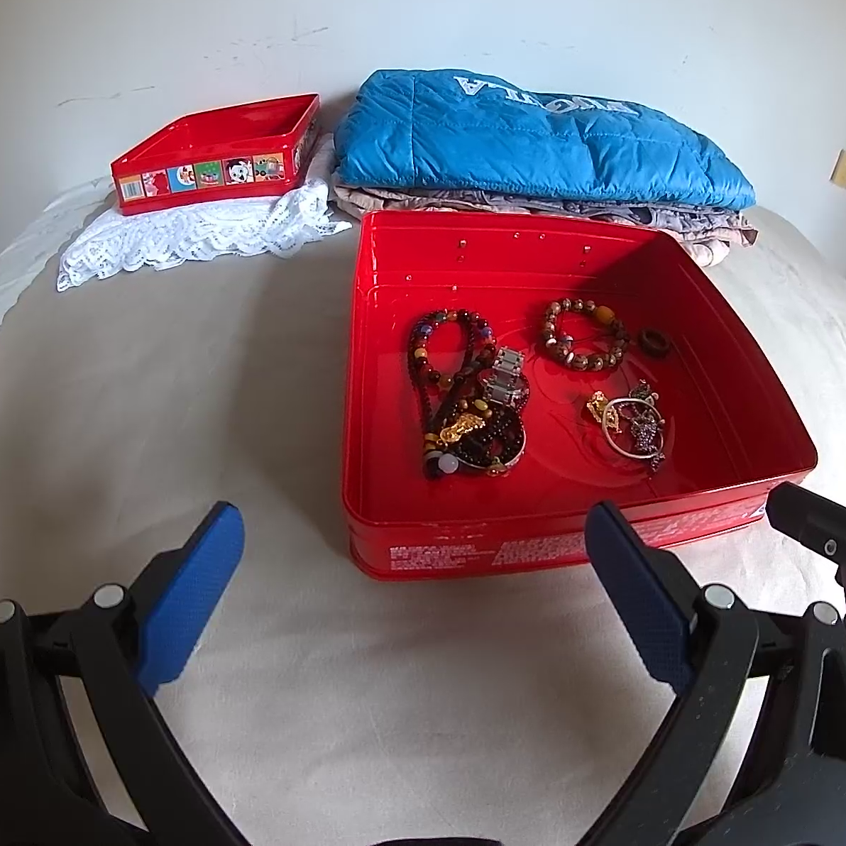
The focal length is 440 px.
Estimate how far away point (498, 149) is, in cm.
35.6
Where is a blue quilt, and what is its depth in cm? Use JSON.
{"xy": [418, 130], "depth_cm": 35.5}
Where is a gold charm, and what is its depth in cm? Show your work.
Location: (469, 421)
Edges: (439, 438), (478, 416)
Size in pixels = sqrt((478 - 439)^2 + (438 - 416)^2) = 45 px
Real size: about 2.5 cm
Distance = focal length * real size / size in pixels = 440 * 2.5 / 45 = 24.4 cm
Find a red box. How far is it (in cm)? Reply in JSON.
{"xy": [737, 437], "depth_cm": 23.2}
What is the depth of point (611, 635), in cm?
17.3
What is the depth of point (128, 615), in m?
0.061
